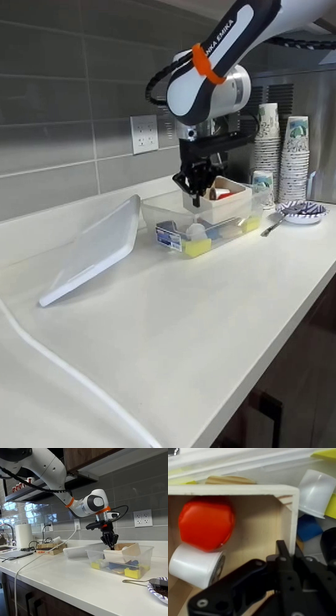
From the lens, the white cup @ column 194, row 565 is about 17.5 cm away.
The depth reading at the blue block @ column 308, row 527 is 23.4 cm.
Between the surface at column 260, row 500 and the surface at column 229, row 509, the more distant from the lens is the surface at column 260, row 500.
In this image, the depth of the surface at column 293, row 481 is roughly 22.7 cm.
